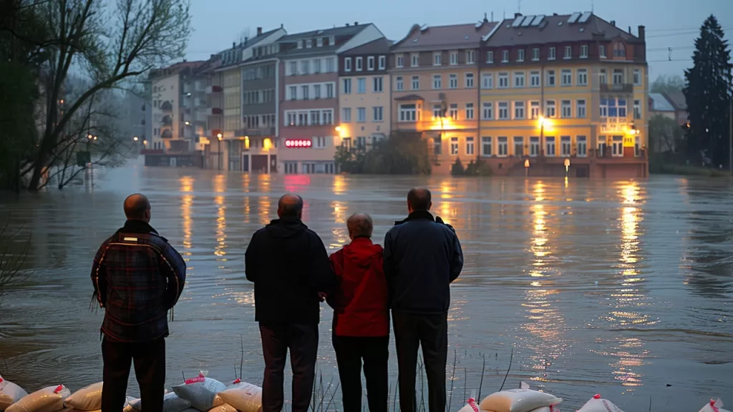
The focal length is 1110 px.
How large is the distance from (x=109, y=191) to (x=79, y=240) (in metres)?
32.0

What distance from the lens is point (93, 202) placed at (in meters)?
44.6

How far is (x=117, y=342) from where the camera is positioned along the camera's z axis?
279 inches

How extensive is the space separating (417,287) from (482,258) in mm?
14639

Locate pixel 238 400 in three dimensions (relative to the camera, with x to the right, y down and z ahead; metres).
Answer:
(-0.89, 1.36, 7.79)

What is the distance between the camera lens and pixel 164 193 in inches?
2143

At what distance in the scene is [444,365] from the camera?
7.62 meters

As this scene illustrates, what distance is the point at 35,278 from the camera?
18.2m

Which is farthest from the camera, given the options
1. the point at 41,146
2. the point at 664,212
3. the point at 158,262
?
the point at 41,146

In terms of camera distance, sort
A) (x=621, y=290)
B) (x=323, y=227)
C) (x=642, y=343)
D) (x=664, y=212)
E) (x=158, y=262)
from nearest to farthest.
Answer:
(x=158, y=262) < (x=642, y=343) < (x=621, y=290) < (x=323, y=227) < (x=664, y=212)

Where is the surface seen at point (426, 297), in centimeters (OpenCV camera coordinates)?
(41, 62, 748)

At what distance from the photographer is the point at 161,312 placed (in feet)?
23.4

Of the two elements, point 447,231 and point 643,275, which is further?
point 643,275

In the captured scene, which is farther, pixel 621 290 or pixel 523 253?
pixel 523 253

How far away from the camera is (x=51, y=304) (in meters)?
15.1

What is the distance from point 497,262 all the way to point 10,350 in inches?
454

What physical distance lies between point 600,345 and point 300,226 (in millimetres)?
5436

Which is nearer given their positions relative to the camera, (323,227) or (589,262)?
(589,262)

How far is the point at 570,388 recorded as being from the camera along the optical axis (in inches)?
376

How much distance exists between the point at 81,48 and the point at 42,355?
31.3 meters

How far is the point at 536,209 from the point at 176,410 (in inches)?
1318

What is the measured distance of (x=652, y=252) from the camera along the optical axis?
23.2m

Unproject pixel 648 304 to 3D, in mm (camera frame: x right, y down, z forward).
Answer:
(3836, 1341, 15164)
